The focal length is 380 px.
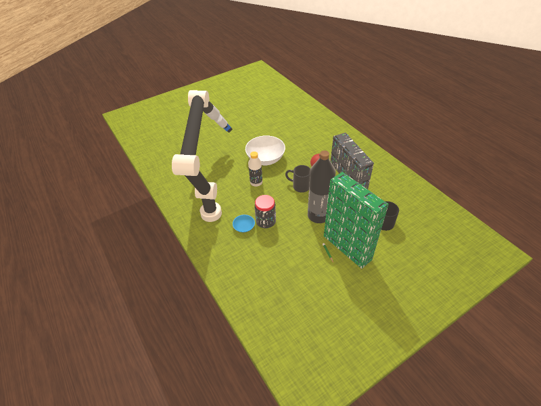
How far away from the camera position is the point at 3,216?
238.3 centimetres

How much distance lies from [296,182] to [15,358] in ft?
5.068

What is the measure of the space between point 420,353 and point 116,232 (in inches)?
69.48

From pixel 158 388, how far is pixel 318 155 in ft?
4.050

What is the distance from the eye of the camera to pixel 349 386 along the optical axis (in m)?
1.062

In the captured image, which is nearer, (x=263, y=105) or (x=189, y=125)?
(x=189, y=125)

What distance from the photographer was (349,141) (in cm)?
155.5

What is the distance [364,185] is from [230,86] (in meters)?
1.038

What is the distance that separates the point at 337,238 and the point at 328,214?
0.328 ft

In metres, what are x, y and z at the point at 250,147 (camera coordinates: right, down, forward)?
(-0.090, -0.253, 1.722)

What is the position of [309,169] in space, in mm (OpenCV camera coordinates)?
(158, -136, 1546)

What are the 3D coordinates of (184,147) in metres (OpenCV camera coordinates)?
(-0.271, -0.173, 1.196)

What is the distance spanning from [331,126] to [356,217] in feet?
2.627

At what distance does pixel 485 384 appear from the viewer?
1638mm

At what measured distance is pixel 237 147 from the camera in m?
1.783

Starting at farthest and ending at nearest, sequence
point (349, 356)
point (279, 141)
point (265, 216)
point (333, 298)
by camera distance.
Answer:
point (279, 141) → point (265, 216) → point (333, 298) → point (349, 356)

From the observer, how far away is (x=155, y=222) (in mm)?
2315

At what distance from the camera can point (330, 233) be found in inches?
53.86

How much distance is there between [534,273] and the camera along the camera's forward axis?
1999 millimetres

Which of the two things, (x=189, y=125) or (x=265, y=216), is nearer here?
(x=189, y=125)

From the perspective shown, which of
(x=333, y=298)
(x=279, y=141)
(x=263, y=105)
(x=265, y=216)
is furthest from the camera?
(x=263, y=105)

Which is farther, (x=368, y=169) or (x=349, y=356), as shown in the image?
(x=368, y=169)

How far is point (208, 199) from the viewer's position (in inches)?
55.44
